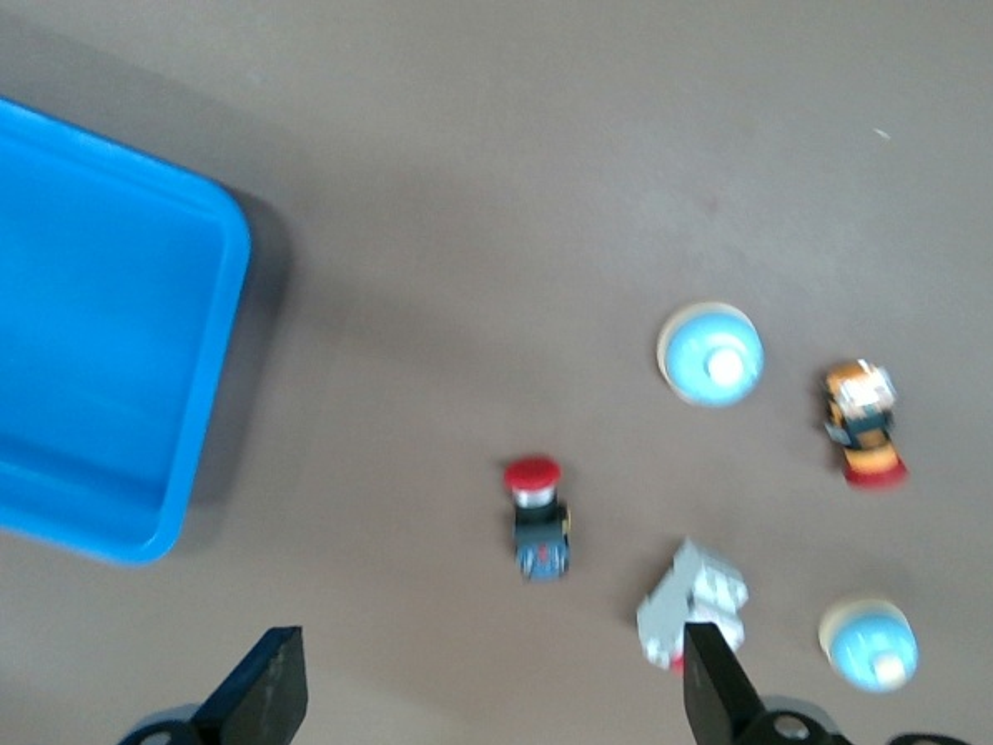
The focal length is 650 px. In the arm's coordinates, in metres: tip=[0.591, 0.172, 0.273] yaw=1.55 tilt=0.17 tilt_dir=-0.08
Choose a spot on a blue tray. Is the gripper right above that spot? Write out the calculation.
Blue tray: at (123, 248)
Where the gripper would land: (519, 375)
Error right in the image ≈ -0.243 m
Error up in the image ≈ 0.085 m
Image right, in the arm's axes = (cos(yaw), sin(yaw)) = (cos(1.55), sin(1.55)) = (0.021, 1.000)
Image up, in the arm's axes = (-sin(yaw), cos(yaw)) = (-1.000, 0.021)
Move = error right × image right + error up × image up = -0.243 × (0.021, 1.000) + 0.085 × (-1.000, 0.021) = (-0.090, -0.241) m
Target = tip + move = (0.591, 0.172) + (-0.090, -0.241) = (0.501, -0.069) m
Length of the move = √((-0.090)² + (-0.241)²) = 0.257 m
Lined up (within 0.02 m)? 0.257 ≥ 0.02, so no
